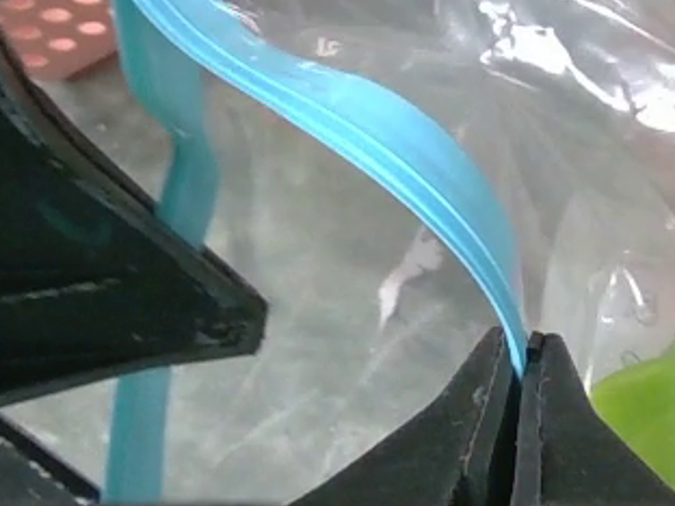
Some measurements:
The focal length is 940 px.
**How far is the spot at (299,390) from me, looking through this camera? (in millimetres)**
Estimated at 327 mm.

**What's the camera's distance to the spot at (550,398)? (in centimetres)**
11 cm from the camera.

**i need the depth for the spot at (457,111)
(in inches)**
It's about 12 in away.

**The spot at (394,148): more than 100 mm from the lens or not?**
yes

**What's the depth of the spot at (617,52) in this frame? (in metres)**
Looks like 0.27 m.

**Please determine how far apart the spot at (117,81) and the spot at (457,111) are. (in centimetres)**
It comes to 15 cm.

